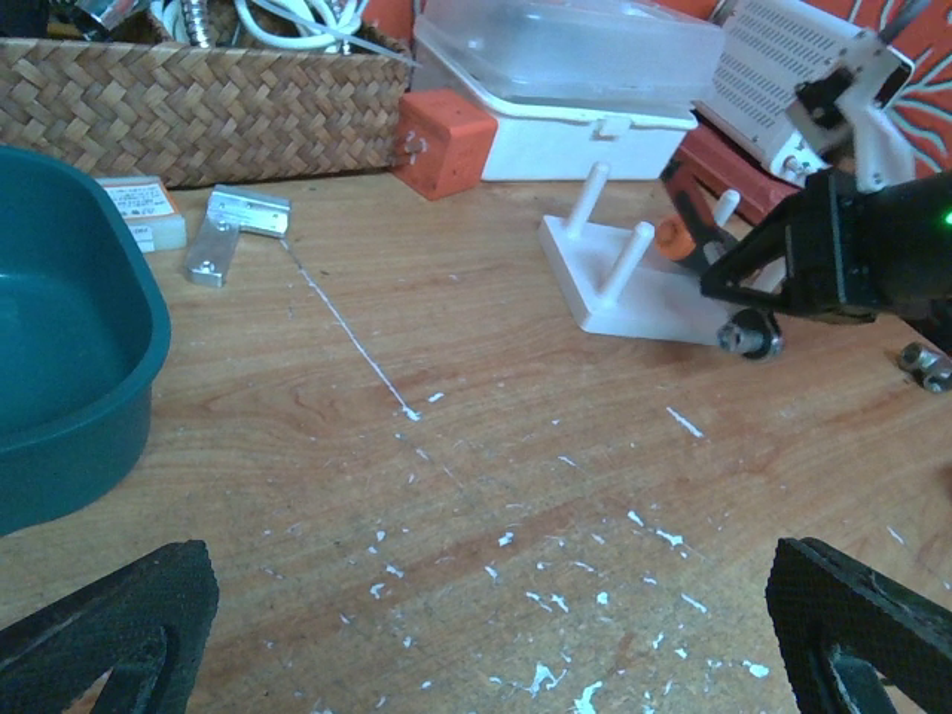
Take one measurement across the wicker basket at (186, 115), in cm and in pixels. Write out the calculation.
Actual size ≈ 8.0 cm
Edge pixels: (185, 186), (205, 49)
Size in the image = √((205 - 185)² + (186 - 49)²) = 138 px
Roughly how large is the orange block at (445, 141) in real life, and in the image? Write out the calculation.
Actual size ≈ 8.4 cm
Edge pixels: (440, 196), (450, 91)
Size in the image = √((450 - 440)² + (196 - 91)²) = 105 px
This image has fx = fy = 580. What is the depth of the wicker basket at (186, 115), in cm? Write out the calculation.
Depth = focal length × actual size / size in the image = 580 × 8.0 / 138 = 33.6 cm
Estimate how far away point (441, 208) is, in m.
0.446
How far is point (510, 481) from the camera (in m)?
0.284
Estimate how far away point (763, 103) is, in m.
0.620
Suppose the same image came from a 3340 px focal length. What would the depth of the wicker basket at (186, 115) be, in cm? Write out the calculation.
Depth = focal length × actual size / size in the image = 3340 × 8.0 / 138 = 193.6 cm
